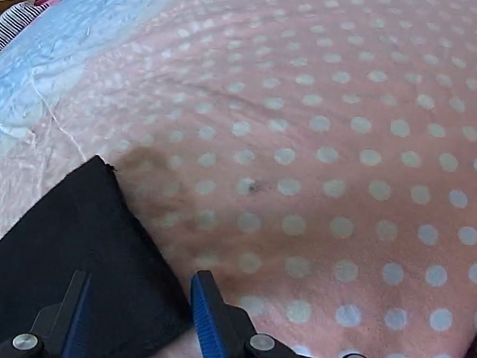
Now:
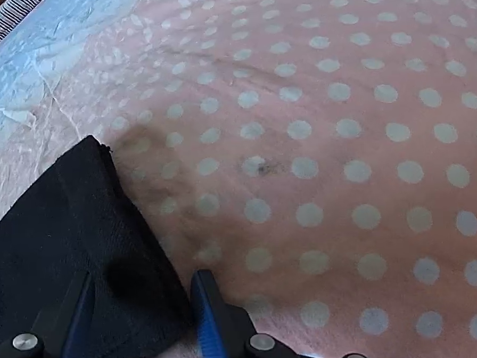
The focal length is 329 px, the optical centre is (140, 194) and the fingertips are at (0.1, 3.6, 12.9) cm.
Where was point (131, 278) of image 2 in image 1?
[136, 281]
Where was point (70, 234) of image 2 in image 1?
[83, 242]
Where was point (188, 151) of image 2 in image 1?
[188, 172]
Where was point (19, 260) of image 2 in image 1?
[29, 267]
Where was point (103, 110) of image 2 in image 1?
[106, 132]
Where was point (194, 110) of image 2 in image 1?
[193, 136]
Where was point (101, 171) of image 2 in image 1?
[110, 188]
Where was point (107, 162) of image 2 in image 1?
[113, 180]
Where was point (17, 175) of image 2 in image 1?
[18, 189]
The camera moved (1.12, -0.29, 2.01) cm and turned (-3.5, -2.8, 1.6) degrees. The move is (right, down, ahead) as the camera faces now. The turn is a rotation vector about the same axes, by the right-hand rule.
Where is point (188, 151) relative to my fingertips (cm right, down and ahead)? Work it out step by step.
Same point in image 1: (188, 172)
Lens distortion: small
Corrected for the turn = (188, 172) rotated by (3.5, 2.8, -1.6) degrees = (204, 150)
Parallax in x = 204 - 188 = 16 px
Pixels from centre = 204 - 140 = 64 px
Depth = (focal length * move right - pixels from centre * move ahead) / parallax = (329 * 1.12 - 64 * 2.01) / 16 = (368.48 - 128.64) / 16 = 239.84 / 16 = 15.0 cm
Right of the camera = (x - centre x) * depth / focal length = (188 - 140) * 15.0 / 329 = 2.2 cm
Down from the camera = (y - centre y) * depth / focal length = (151 - 194) * 15.0 / 329 = -2.0 cm
From the fingertips = (right, down, depth) - fingertips = (2.2, -2.0, 15.0) - (0.1, 3.6, 12.9) = (2.1, -5.6, 2.1) cm
Between the fingers? no
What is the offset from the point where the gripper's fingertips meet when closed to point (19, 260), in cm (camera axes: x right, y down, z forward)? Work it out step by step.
Same point in image 1: (29, 267)
Lens distortion: small
Corrected for the turn = (29, 267) rotated by (3.5, 2.8, -1.6) degrees = (50, 248)
Parallax in x = 50 - 19 = 31 px
Pixels from centre = 50 - 140 = -90 px
Depth = (focal length * move right - pixels from centre * move ahead) / parallax = (329 * 1.12 - (-90) * 2.01) / 31 = (368.48 - (-180.9)) / 31 = 549.38 / 31 = 17.7 cm
Right of the camera: about -6.9 cm
Down from the camera: about 3.8 cm
From the fingertips = (right, down, depth) - fingertips = (-6.9, 3.8, 17.7) - (0.1, 3.6, 12.9) = (-7.0, 0.2, 4.8) cm
Between the fingers? no
